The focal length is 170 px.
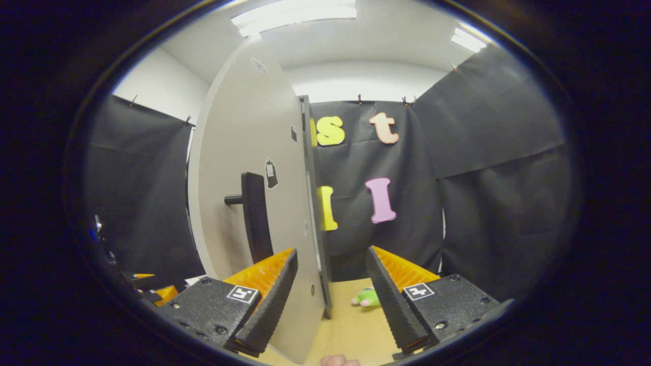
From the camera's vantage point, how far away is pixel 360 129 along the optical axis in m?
1.103

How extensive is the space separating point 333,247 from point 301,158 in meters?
0.722

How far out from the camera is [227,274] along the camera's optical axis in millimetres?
116

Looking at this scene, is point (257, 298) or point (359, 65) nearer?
point (257, 298)

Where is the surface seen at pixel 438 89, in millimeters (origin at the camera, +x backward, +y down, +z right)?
(-749, -801, 811)

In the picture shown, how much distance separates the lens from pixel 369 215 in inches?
38.43

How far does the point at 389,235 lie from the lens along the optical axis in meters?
0.947

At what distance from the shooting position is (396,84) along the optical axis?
4.088 feet

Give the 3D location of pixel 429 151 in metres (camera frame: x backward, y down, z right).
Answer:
(-1.003, -0.299, 0.762)

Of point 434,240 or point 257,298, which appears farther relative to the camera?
point 434,240

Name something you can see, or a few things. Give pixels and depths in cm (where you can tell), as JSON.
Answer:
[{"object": "dark handle", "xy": [253, 216]}, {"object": "small green toy", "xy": [367, 298], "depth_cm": 50.9}]

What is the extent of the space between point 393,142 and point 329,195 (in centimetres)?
63.1

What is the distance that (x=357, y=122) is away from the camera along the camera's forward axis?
112.1cm

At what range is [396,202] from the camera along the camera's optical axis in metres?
0.978

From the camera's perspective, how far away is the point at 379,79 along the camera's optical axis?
50.27 inches

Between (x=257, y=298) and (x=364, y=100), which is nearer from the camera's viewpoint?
(x=257, y=298)

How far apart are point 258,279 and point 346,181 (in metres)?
0.957

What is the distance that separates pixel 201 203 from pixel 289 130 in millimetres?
323
